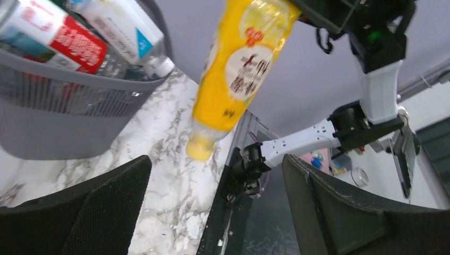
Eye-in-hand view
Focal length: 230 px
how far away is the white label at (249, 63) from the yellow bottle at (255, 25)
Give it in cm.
About 3.1 centimetres.
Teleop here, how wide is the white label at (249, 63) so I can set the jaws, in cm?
About 3.9 centimetres.
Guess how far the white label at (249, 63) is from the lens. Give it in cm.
About 20.4 centimetres.
